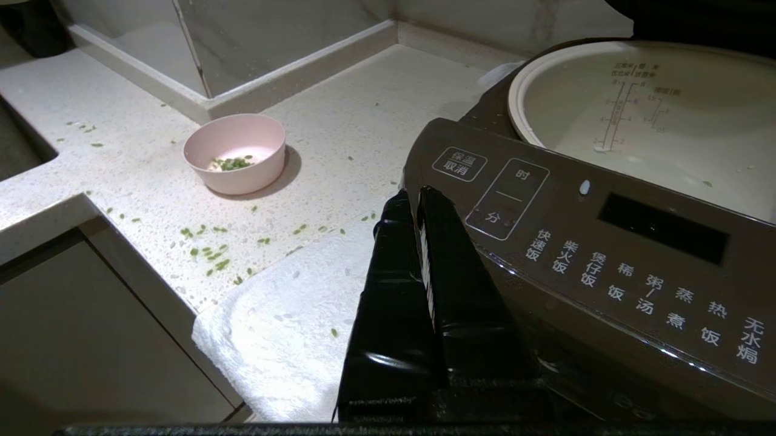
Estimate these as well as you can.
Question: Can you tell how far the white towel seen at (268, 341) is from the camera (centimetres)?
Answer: 32 centimetres

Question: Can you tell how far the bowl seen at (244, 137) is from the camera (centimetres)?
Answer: 51 centimetres

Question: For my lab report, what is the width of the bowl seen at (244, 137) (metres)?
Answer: 0.12 metres

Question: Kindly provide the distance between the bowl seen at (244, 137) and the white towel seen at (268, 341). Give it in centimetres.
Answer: 29 centimetres

